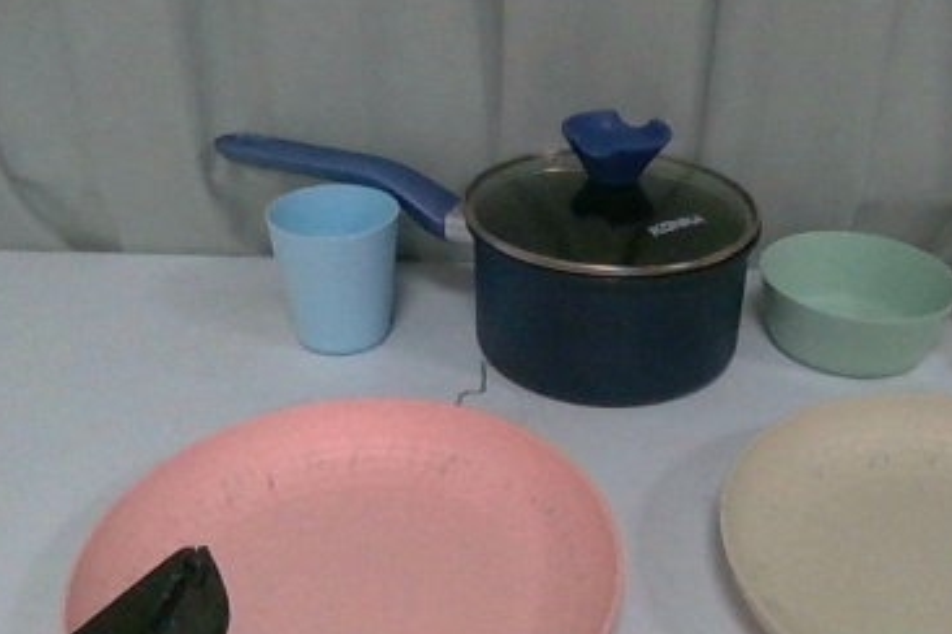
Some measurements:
Need to know: does aligning with the pink plate @ 347,585 require a leftward move of the jaws? (yes/no)

yes

From the fingertips, how far forward (along the gripper axis) is the pink plate @ 347,585? Answer in a sentence.

The pink plate @ 347,585 lies ahead of the gripper tips, along the gripper axis, by 10.3 inches.

Am I supposed to move up or down in my camera frame to point at the pink plate @ 347,585? Answer in a sentence.

In this camera frame, the fingers aim at the pink plate @ 347,585 once they move down.

